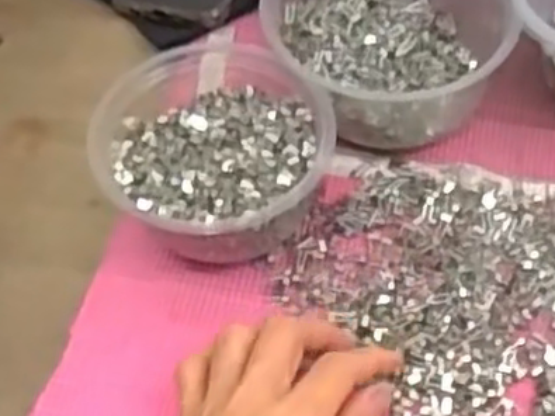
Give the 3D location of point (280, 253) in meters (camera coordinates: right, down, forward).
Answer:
(0.003, 0.025, 0.482)

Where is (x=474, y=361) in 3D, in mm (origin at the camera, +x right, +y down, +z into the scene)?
(95, 74, 429)

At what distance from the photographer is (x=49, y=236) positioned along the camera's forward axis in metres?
0.512

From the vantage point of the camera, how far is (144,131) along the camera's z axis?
486 mm

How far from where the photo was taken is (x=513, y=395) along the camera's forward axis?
1.374 ft

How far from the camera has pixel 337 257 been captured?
47.7cm

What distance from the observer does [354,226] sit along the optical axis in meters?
0.487

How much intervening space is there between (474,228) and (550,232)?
4.0 cm

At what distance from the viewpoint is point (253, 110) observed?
48.3 centimetres

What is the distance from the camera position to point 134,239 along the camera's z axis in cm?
49.2

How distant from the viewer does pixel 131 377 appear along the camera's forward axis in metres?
0.450

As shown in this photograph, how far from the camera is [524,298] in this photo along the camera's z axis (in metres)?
0.449

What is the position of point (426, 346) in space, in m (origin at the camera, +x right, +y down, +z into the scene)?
(0.073, 0.067, 0.435)
